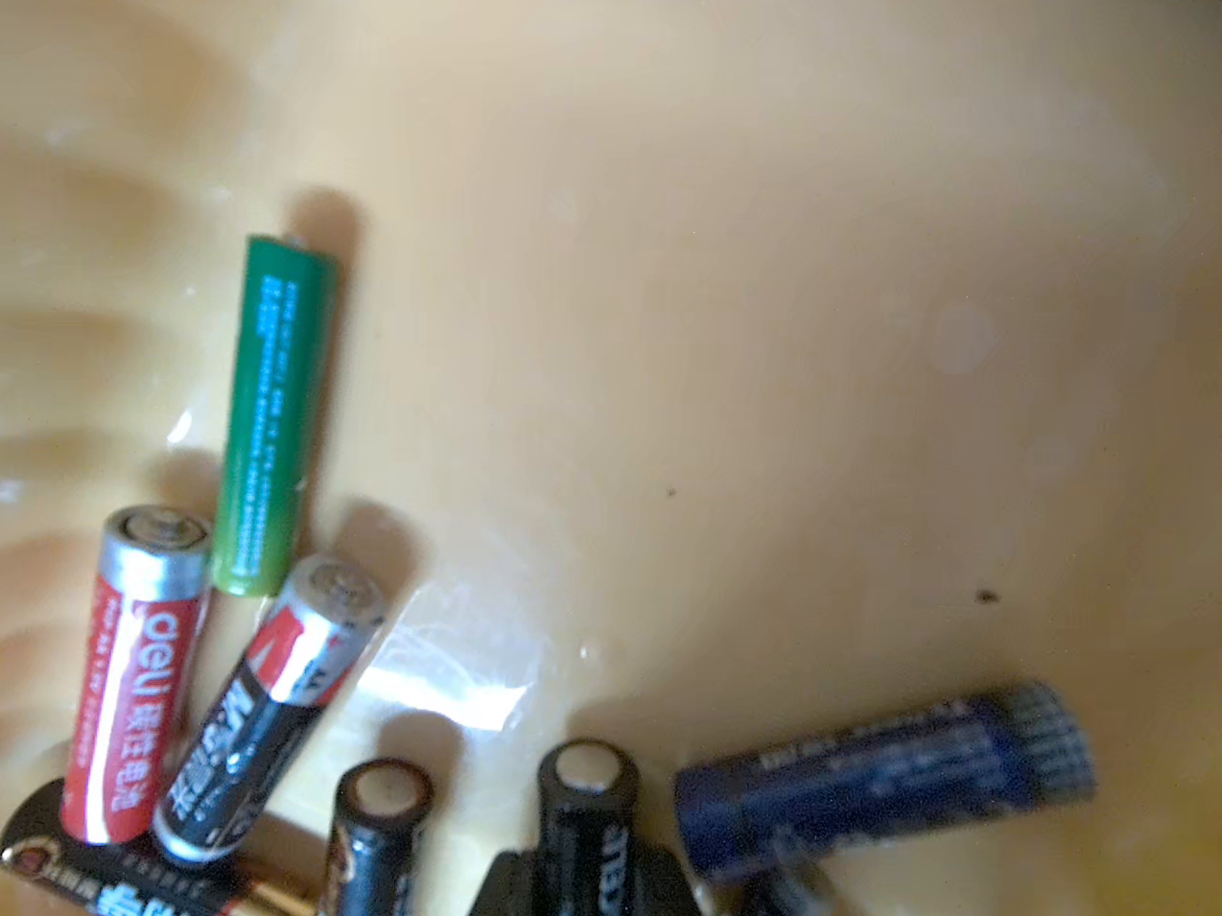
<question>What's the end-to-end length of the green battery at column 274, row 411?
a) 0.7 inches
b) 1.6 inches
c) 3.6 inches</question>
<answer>b</answer>
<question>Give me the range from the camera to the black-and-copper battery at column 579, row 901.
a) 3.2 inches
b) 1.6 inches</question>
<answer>a</answer>
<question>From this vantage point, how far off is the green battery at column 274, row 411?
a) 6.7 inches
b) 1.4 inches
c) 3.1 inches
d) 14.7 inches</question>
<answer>c</answer>
